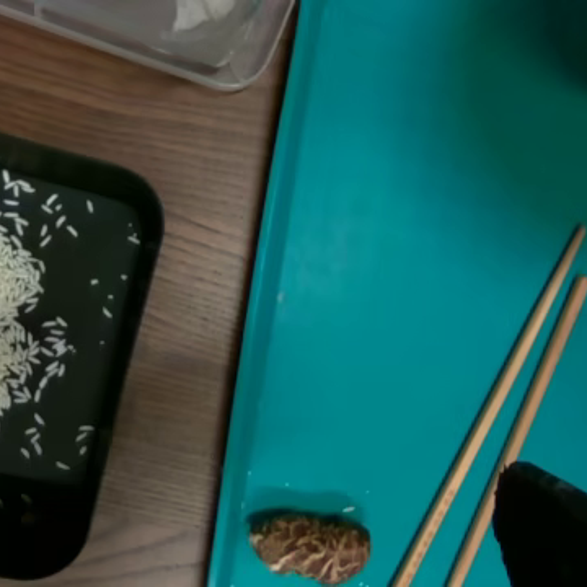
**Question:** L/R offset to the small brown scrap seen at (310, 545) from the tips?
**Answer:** Right by 3.3 centimetres.

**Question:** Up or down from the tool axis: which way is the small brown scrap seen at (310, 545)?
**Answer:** Down.

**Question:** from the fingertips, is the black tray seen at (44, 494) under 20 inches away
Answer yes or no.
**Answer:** Yes.

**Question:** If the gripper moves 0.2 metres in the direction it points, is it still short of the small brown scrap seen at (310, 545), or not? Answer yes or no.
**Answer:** No.

